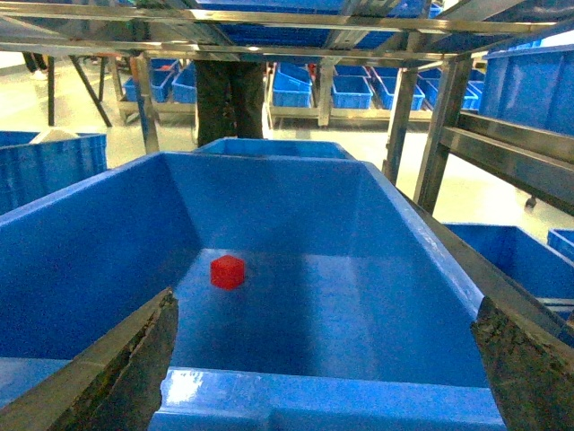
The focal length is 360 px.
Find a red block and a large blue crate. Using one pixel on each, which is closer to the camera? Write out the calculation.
Red block: pixel (228, 268), depth ≈ 50.3 cm
Large blue crate: pixel (327, 332), depth ≈ 43.8 cm
Depths: 43.8 < 50.3
Closer: large blue crate
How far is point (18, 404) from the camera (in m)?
0.06
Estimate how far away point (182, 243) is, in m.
0.62
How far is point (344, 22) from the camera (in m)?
0.41
